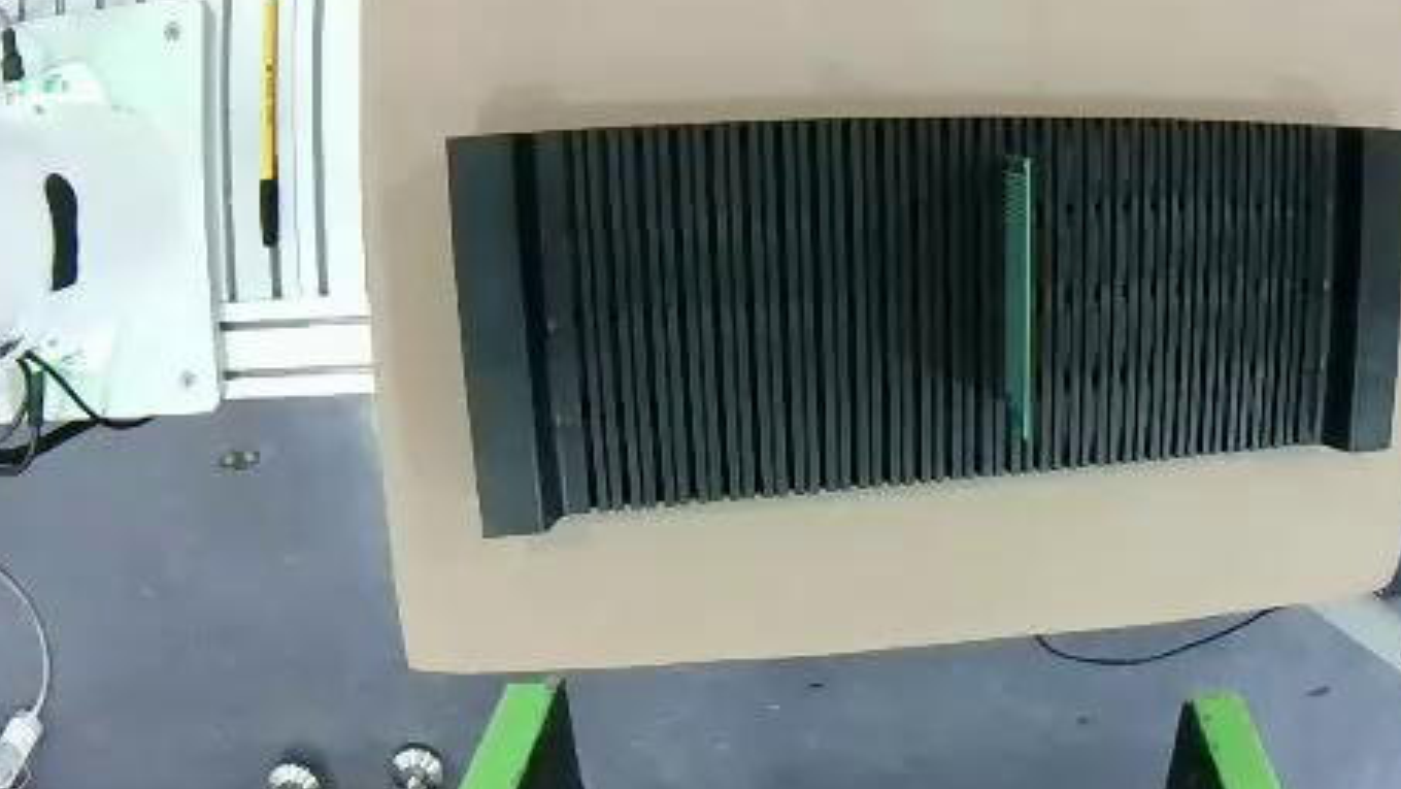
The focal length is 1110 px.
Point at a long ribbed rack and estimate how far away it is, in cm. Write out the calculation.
Location: (734, 317)
Endpoints: (924, 117), (949, 481)
Size in pixels = sqrt((949 - 924)^2 + (481 - 117)^2) = 365 px
Physical size ≈ 17.9 cm
Distance = focal length * physical size / size in pixels = 1110 * 17.9 / 365 = 54.4 cm
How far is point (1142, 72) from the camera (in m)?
0.54
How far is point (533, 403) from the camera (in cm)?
47.4
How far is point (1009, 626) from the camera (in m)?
0.60
